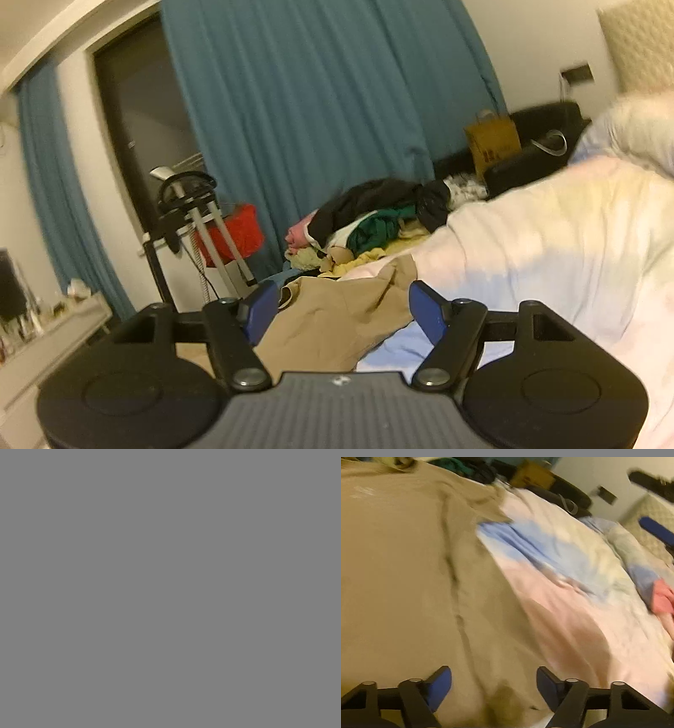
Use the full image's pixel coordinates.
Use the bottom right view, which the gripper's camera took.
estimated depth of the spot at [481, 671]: 19 centimetres.
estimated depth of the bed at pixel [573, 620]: 33 centimetres.
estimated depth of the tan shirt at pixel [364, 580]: 20 centimetres.
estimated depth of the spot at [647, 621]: 59 centimetres.
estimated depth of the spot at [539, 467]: 153 centimetres.
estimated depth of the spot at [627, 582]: 72 centimetres.
